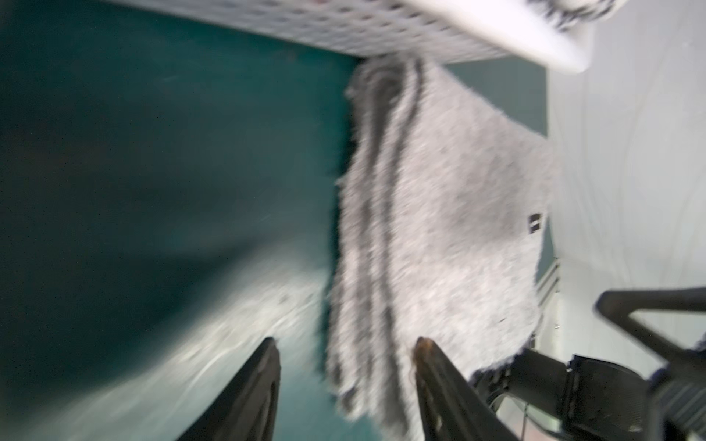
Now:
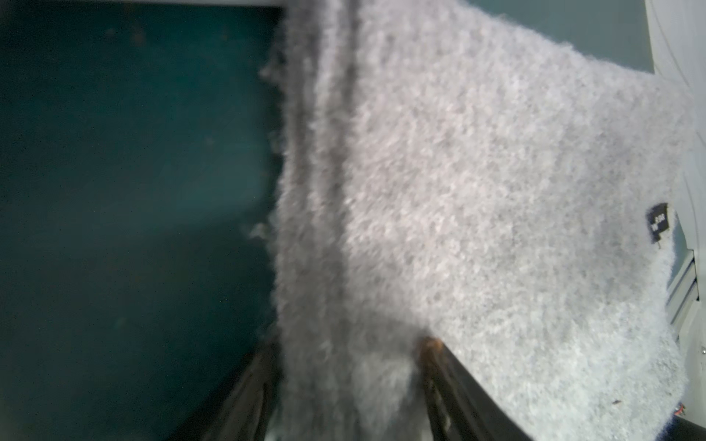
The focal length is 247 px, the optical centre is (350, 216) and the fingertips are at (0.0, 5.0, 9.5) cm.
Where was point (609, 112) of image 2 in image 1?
[515, 153]
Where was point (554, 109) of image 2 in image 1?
[489, 145]
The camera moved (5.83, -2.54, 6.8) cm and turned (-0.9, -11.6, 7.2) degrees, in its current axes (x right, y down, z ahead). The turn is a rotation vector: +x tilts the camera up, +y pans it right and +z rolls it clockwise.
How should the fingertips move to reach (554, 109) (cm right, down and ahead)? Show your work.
Match in image 1: (489, 145)
Lens distortion: small
With the camera's turn undone = (489, 145) rotated by (0.9, 11.6, -7.2) degrees = (553, 107)
Disparity in y = 107 - 109 = -2 px, too small to triangulate
Depth by eye: about 11.0 cm
Right of the camera: about 9.1 cm
Down from the camera: about -4.5 cm
Offset = (right, down, depth) - fingertips = (9.1, -4.5, 11.0) - (0.0, 5.0, 9.5) = (9.1, -9.5, 1.5) cm
Would the fingertips close on that exact spot? no
